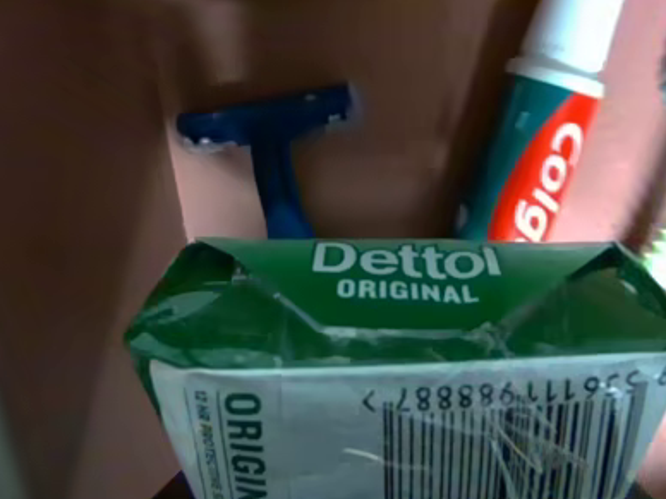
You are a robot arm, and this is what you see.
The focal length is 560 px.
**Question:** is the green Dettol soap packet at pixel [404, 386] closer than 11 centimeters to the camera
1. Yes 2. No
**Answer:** 1. Yes

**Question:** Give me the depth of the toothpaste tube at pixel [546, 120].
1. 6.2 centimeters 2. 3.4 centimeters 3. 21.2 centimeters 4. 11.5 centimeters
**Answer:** 4. 11.5 centimeters

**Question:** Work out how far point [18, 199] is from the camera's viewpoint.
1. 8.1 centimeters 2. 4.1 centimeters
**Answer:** 1. 8.1 centimeters

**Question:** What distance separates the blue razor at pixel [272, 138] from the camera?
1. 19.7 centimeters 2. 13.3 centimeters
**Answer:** 2. 13.3 centimeters

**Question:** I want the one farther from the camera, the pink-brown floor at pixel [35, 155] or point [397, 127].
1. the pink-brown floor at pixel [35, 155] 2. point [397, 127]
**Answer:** 2. point [397, 127]

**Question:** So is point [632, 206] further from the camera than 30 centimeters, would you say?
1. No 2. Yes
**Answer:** 1. No

